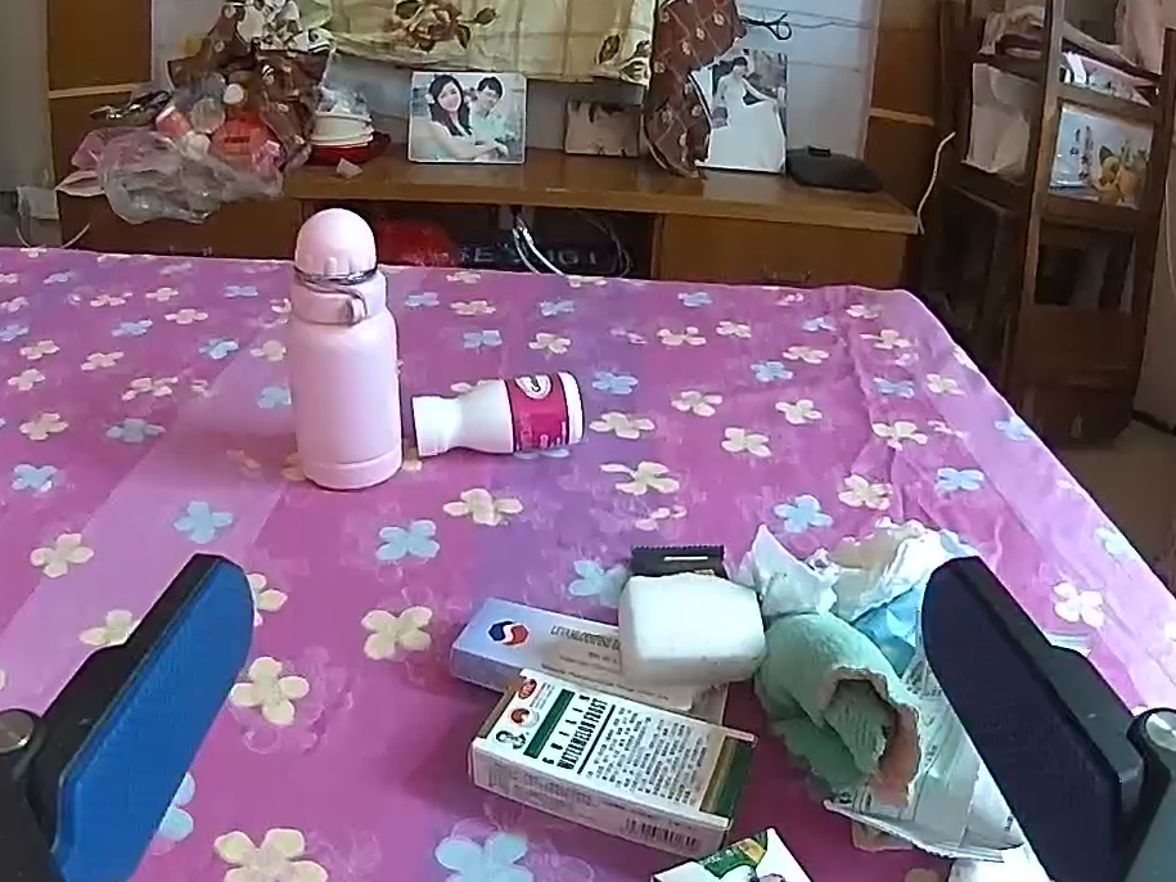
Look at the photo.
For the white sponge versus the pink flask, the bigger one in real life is the pink flask.
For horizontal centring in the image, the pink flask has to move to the right.
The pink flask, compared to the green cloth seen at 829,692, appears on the left side in the image.
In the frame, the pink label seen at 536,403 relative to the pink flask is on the right.
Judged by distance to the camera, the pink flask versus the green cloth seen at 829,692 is farther.
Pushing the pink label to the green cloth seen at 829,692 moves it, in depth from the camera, closer
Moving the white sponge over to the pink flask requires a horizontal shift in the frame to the left.
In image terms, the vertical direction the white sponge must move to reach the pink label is up.
